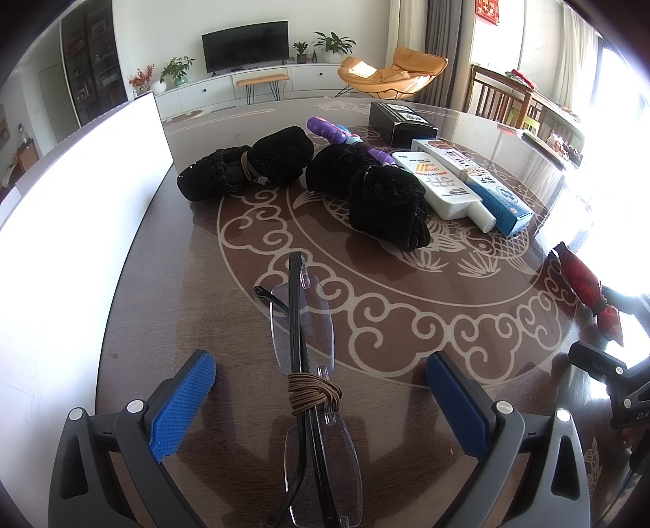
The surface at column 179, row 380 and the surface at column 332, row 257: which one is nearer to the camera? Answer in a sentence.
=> The surface at column 179, row 380 is nearer.
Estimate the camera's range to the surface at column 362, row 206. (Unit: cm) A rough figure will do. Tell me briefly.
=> Roughly 14 centimetres from the viewpoint.
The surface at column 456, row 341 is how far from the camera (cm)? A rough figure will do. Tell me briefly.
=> Maybe 11 centimetres.
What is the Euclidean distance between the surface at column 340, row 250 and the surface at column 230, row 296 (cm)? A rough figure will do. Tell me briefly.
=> 7 centimetres or so.
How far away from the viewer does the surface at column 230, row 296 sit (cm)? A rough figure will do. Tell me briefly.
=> Somewhere near 13 centimetres.
